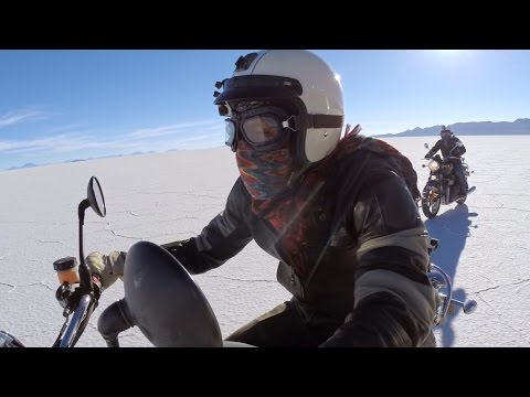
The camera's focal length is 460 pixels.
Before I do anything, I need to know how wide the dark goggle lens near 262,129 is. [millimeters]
About 69 mm.
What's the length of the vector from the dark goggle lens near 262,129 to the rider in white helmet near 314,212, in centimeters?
Looks like 23.7 cm.
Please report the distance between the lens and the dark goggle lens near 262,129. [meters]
It's about 1.107 m away.
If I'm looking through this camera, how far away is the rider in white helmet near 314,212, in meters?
Approximately 1.063 m.
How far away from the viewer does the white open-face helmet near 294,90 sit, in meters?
Maybe 1.102 m.
